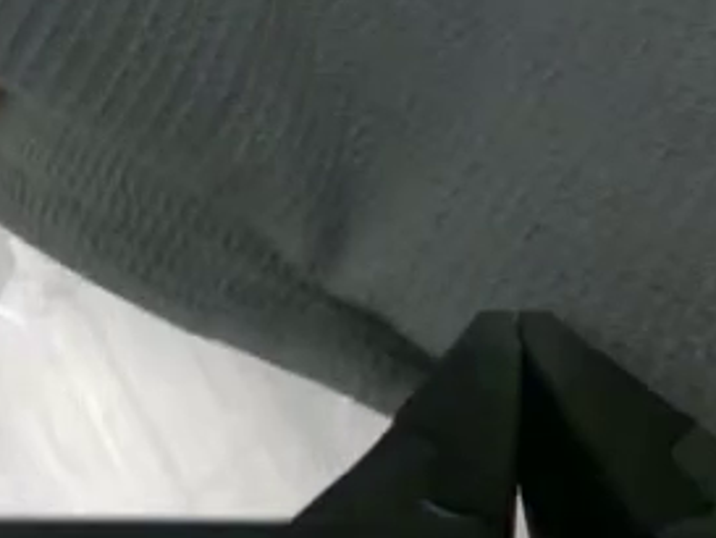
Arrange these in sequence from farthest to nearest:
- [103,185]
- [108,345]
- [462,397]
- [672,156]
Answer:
1. [108,345]
2. [103,185]
3. [672,156]
4. [462,397]

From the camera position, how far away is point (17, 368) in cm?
21.5

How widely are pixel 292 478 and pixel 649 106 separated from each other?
100mm

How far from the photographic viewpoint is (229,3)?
0.13 m

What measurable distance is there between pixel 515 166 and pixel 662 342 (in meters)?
0.03

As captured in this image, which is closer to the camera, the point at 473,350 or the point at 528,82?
the point at 473,350

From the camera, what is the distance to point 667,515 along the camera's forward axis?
0.06 metres

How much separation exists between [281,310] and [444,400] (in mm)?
69

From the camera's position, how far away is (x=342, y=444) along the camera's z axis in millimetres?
162

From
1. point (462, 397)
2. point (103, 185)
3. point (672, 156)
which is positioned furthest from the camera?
point (103, 185)

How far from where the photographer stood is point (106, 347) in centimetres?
19.7

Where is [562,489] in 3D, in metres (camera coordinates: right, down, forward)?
(0.020, 0.021, 0.081)

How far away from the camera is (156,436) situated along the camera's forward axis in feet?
0.62

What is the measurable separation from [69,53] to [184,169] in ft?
0.08

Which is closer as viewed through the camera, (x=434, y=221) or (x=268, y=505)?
(x=434, y=221)

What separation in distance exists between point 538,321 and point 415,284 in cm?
3.1

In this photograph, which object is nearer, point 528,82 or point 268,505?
point 528,82

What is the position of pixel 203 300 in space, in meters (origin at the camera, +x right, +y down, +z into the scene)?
(-0.026, 0.005, 0.149)

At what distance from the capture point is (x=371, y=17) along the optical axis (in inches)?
5.19

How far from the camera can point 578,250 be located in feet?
0.37

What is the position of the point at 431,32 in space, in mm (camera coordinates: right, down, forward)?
(11, -36, 128)

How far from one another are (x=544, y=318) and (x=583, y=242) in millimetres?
17

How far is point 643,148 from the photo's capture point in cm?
10.9
